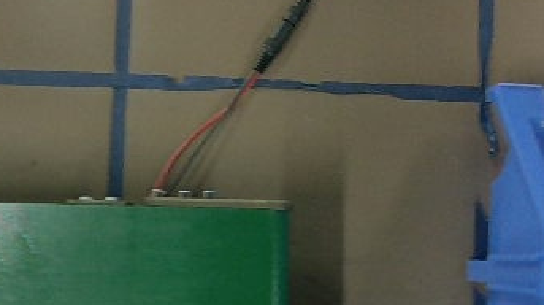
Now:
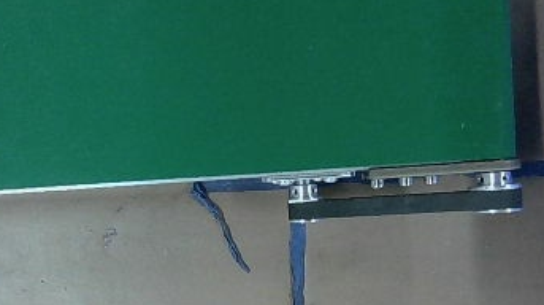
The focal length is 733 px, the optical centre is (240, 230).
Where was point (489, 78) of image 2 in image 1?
out of view
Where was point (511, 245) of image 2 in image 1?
out of view
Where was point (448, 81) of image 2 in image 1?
out of view
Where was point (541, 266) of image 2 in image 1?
out of view
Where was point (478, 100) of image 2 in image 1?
out of view
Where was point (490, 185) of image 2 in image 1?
out of view
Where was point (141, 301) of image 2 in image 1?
out of view
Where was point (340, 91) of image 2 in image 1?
out of view
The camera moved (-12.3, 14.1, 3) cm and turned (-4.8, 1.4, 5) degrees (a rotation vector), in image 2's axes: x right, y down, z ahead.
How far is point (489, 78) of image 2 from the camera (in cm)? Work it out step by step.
Same point in image 1: out of view, so can't triangulate
Depth: about 38.2 cm
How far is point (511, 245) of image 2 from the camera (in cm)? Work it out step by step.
Same point in image 1: out of view, so can't triangulate
Depth: about 45.9 cm
